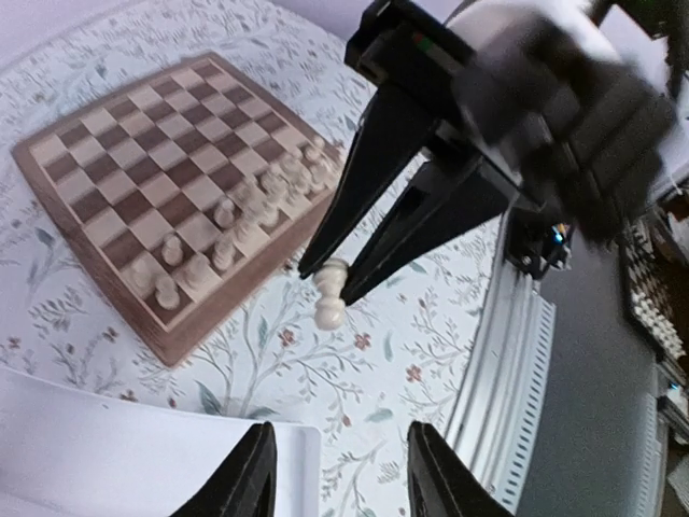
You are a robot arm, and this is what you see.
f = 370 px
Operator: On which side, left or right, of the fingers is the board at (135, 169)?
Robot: left
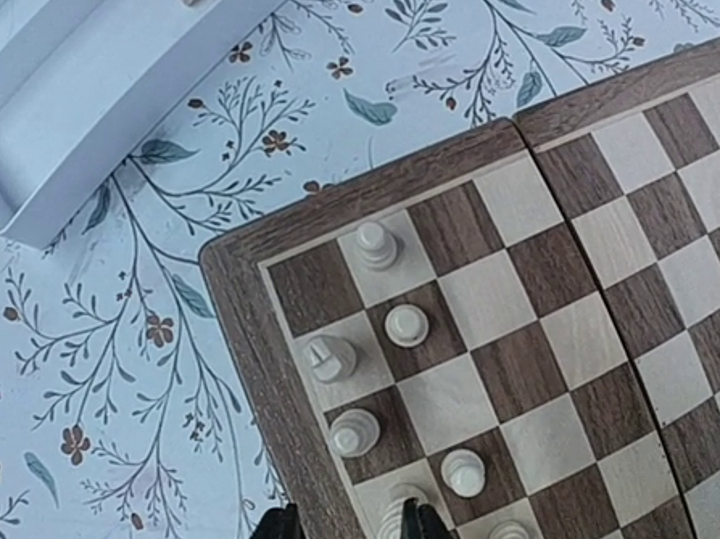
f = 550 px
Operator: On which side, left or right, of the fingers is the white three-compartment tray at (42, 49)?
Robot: left
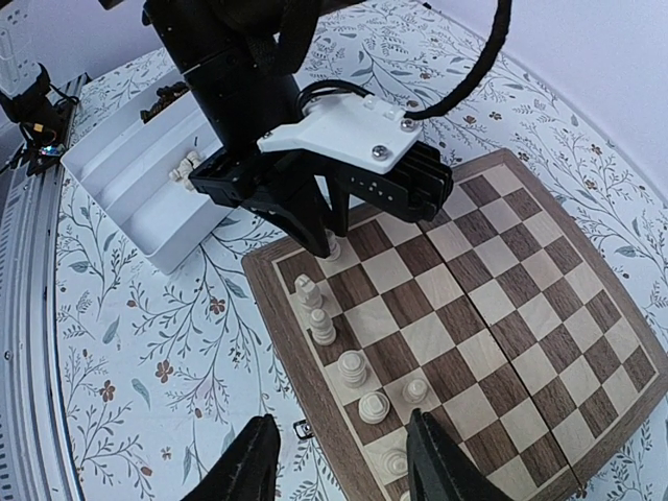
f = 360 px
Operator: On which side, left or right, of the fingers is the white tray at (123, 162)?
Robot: left
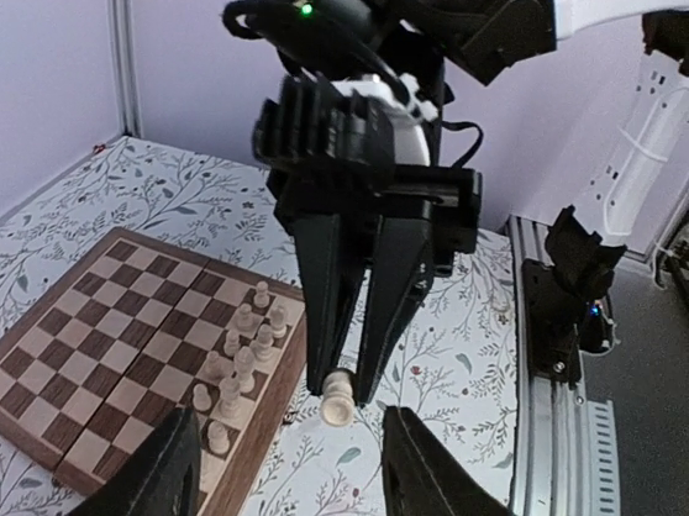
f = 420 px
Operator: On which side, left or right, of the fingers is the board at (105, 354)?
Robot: left
